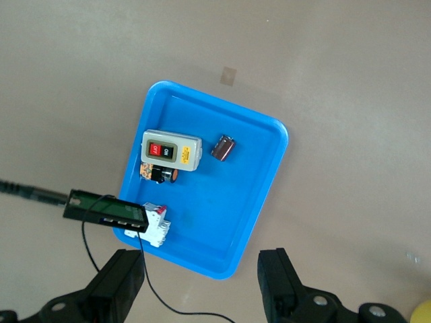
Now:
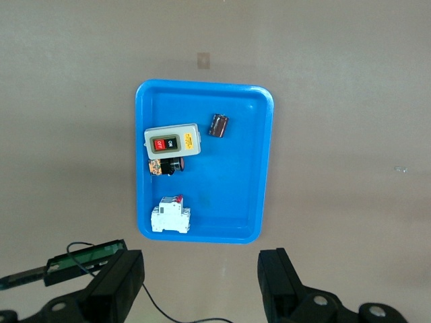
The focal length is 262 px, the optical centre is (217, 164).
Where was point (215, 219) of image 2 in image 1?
[193, 242]
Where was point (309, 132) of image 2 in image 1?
[319, 184]
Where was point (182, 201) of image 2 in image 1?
[165, 213]
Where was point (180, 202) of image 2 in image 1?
[161, 214]
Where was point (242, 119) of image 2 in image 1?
[251, 148]
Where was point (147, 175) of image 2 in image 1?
[135, 176]
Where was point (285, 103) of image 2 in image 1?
[301, 145]
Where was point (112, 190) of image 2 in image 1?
[99, 179]
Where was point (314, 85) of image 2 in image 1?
[340, 135]
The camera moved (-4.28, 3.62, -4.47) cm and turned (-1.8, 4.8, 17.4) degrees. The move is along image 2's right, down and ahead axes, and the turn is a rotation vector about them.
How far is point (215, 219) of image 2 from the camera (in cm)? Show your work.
In image 1: (193, 242)
Lens distortion: small
With the camera's turn undone = (193, 242) rotated by (1.8, -4.8, -17.4) degrees = (195, 241)
Shift in y = 241 − 219 = 22 px
Pixels from centre = 241 − 164 = 77 px
Depth = (focal length × move down − pixels from centre × move ahead) / shift = (262 × 3.62 − 77 × (-4.47)) / 22 = (948.44 − (-344.19)) / 22 = 1292.63 / 22 = 58.8 cm
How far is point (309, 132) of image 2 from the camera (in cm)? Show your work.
In image 1: (319, 184)
Lens distortion: small
With the camera's turn undone = (319, 184) rotated by (1.8, -4.8, -17.4) degrees = (295, 148)
Shift in y = 148 − 132 = 16 px
Pixels from centre = 148 − 164 = -16 px
Depth = (focal length × move down − pixels from centre × move ahead) / shift = (262 × 3.62 − (-16) × (-4.47)) / 16 = (948.44 − 71.52) / 16 = 876.92 / 16 = 54.8 cm
